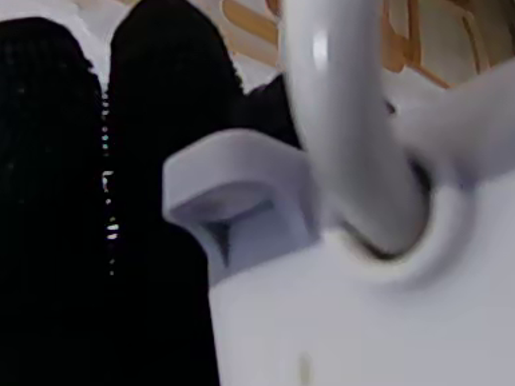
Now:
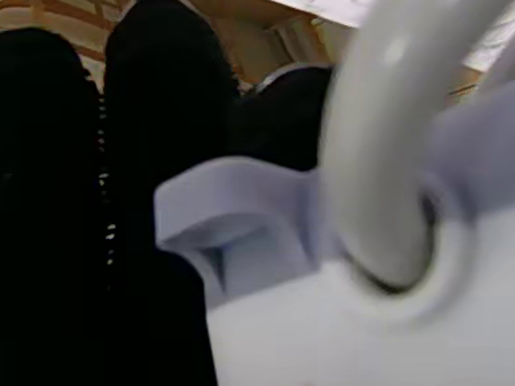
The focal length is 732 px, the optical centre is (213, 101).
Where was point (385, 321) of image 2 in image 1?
moved
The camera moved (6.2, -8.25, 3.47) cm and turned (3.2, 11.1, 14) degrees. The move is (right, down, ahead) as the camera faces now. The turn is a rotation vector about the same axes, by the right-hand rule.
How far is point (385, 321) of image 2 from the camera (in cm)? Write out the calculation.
Match in image 1: it moved, so can't triangulate
Depth ≈ 6.3 cm
